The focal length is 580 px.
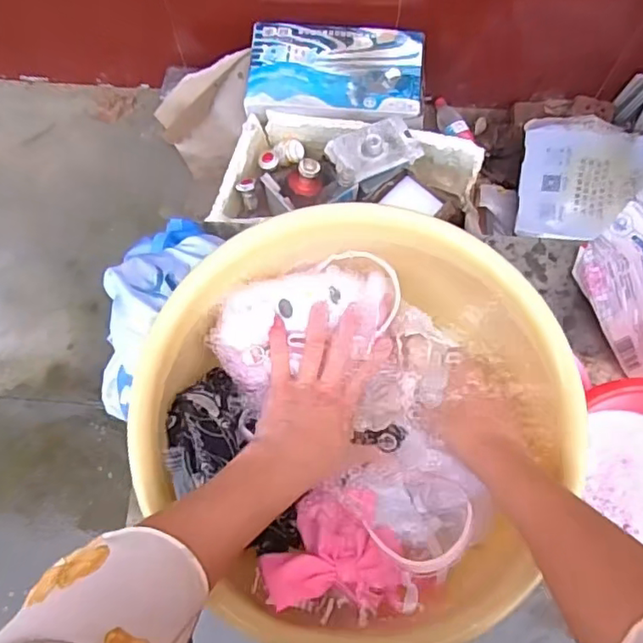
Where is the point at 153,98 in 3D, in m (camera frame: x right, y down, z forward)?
(-0.516, -0.686, 1.788)

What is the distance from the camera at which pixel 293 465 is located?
1.539ft

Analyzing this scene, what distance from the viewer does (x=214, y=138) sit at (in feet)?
5.496

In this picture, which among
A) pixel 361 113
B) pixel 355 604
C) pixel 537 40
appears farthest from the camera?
pixel 537 40

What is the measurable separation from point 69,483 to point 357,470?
1.055 m

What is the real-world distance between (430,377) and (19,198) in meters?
1.582

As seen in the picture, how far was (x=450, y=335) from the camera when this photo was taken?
55.0 centimetres

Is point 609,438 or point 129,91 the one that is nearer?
point 609,438

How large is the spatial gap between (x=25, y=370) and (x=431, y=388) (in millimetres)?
1239

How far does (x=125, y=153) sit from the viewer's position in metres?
1.748

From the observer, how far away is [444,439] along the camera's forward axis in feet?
1.656

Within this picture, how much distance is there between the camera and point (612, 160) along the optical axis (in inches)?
65.09

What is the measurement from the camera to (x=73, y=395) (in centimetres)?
150.0

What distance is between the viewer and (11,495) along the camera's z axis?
55.98 inches

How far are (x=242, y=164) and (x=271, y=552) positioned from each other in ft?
3.619

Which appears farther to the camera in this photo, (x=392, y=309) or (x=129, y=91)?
(x=129, y=91)

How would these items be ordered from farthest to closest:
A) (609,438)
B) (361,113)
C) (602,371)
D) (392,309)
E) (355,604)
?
1. (361,113)
2. (602,371)
3. (609,438)
4. (392,309)
5. (355,604)

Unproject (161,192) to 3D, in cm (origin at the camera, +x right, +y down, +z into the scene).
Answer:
(-47.8, -38.7, 173.7)

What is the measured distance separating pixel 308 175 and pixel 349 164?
0.096m

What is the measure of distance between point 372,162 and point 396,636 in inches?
41.04

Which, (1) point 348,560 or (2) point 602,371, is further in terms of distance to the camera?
(2) point 602,371

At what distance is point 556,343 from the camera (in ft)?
1.656

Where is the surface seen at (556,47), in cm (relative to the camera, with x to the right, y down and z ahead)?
(65.5, -76.4, 161.6)
